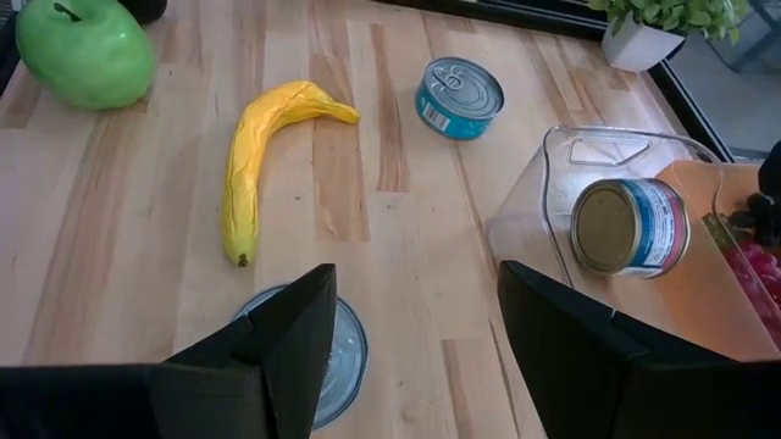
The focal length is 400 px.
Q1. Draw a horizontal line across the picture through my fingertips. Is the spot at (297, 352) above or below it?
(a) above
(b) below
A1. b

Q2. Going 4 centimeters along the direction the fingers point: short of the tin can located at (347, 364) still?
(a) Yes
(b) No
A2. a

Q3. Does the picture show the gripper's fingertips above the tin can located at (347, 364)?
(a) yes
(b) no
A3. a

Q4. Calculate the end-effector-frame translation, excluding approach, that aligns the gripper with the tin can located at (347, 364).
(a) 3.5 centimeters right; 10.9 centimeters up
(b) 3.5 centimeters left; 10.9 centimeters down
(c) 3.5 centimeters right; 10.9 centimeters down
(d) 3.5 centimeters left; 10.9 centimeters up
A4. b

